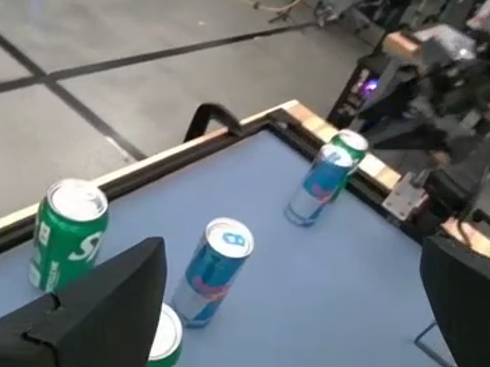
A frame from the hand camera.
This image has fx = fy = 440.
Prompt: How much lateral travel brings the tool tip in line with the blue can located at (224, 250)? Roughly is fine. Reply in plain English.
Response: The sideways correction needed to align the end effector with the blue can located at (224, 250) is 0.04 m left.

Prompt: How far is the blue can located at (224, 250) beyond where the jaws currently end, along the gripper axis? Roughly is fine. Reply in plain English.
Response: Only counting the approach direction, the blue can located at (224, 250) is forward of the fingertip plane by 0.29 m.

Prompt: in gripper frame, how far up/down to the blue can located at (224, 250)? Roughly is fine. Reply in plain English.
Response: The up/down offset of the blue can located at (224, 250) from the tool axis, in the gripper's own frame, is 0.16 m down.

